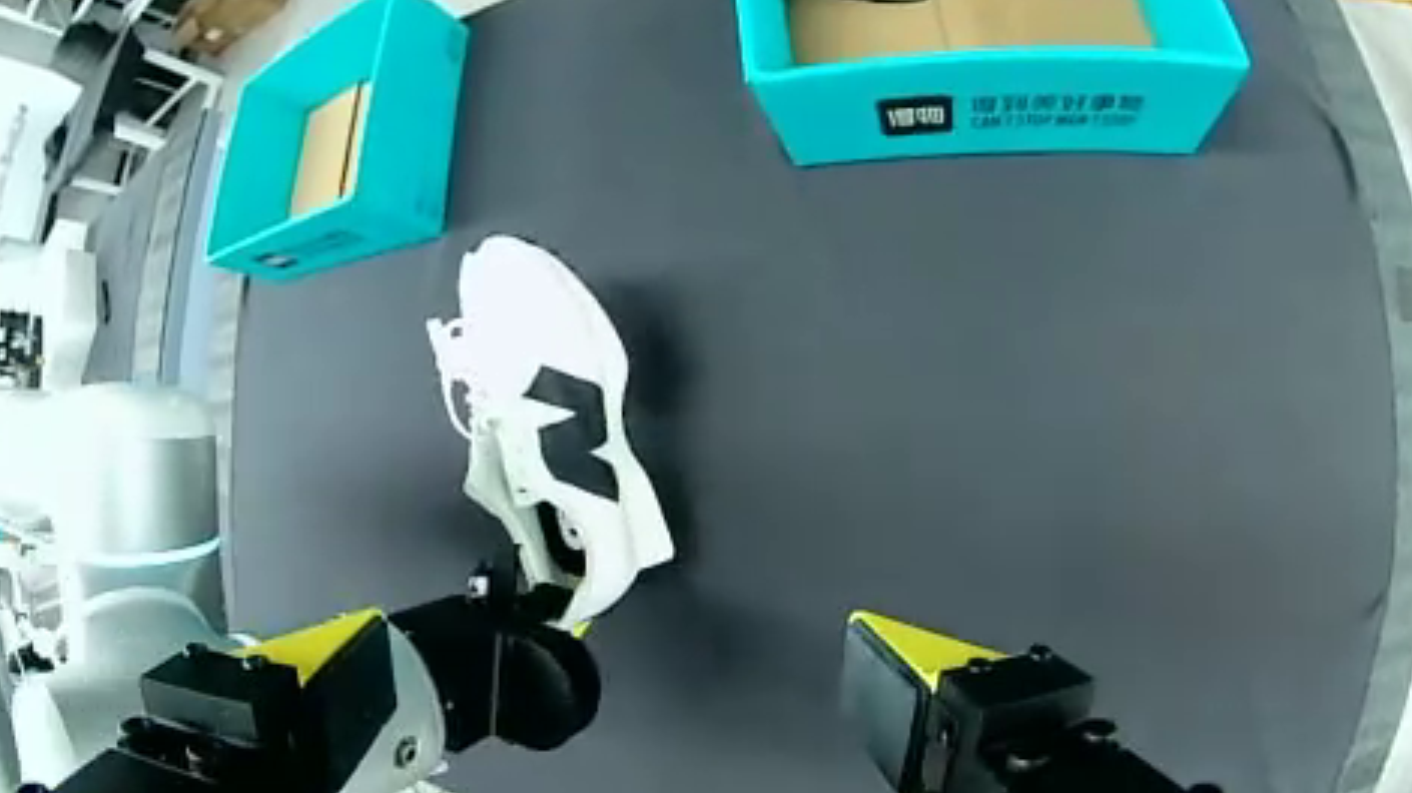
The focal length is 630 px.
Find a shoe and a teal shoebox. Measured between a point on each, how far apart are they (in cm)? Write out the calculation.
Shoe: pixel (530, 352), depth ≈ 43.9 cm
Teal shoebox: pixel (398, 46), depth ≈ 60.2 cm
Gap across the image ≈ 40.7 cm
Depth gap = 60.2 − 43.9 = 16.3 cm
Total distance = √(gap across the image² + depth gap²) = √(40.7² + 16.3²) = 43.8 cm
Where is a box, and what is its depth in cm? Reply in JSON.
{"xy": [223, 13], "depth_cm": 261.4}
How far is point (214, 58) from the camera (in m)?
3.081
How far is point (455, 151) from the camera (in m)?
0.693
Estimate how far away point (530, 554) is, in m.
0.434
